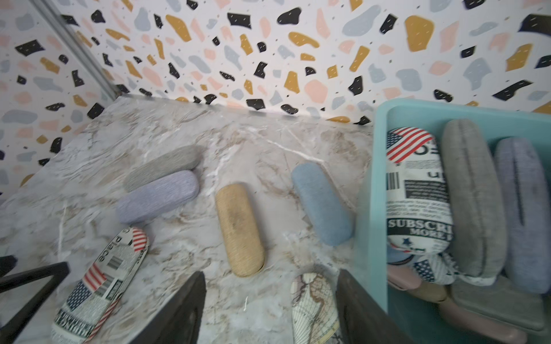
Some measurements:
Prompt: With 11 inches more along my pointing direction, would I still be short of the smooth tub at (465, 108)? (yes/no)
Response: No.

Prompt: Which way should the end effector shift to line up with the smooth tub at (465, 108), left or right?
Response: Right.

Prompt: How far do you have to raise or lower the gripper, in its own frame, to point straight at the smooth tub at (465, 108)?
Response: 1.8 inches up.

